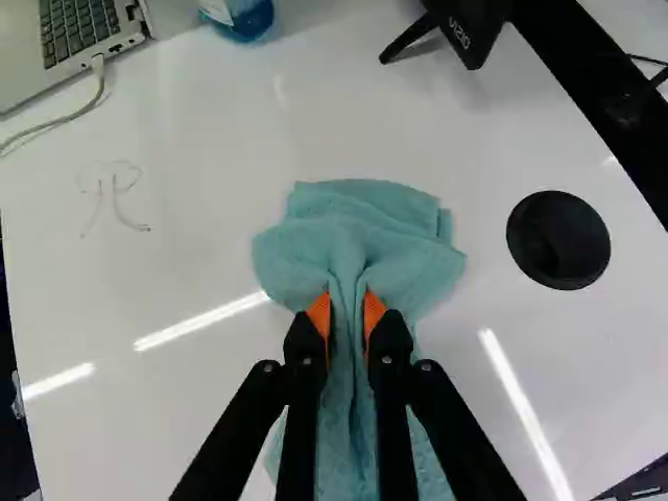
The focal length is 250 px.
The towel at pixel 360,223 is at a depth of 8.0 inches.
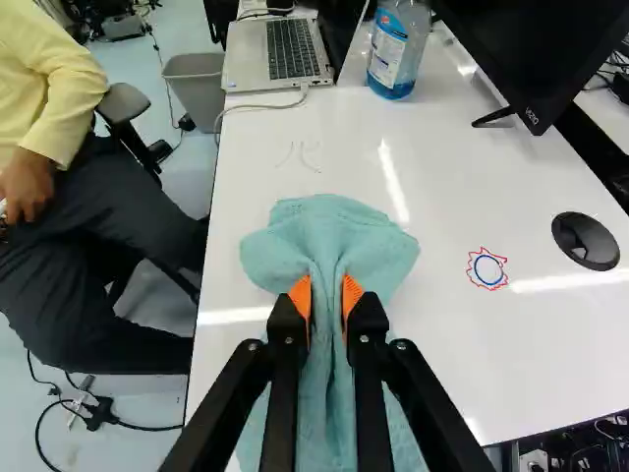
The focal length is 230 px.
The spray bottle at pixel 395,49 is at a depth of 15.1 inches.
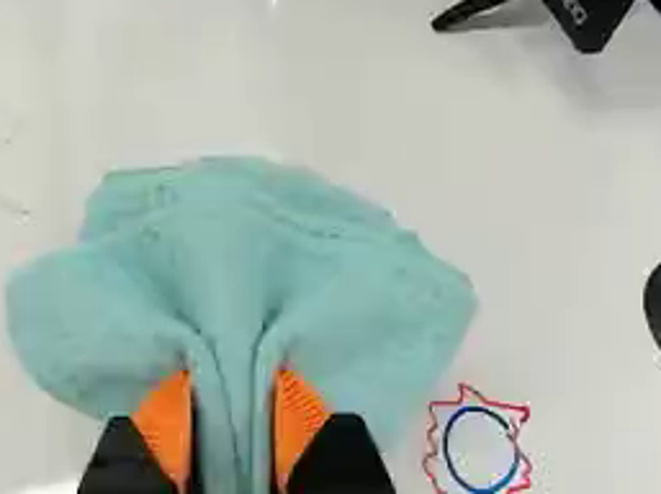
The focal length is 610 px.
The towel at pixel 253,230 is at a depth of 8.0 inches.
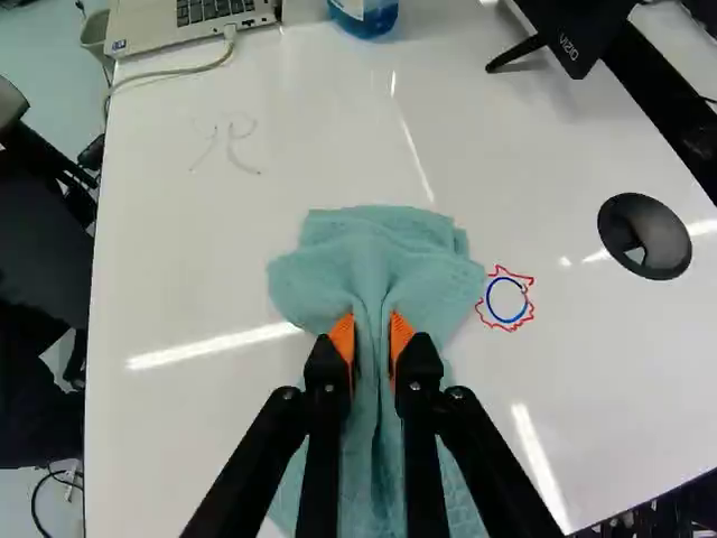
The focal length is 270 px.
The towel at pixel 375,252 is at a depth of 8.4 inches.
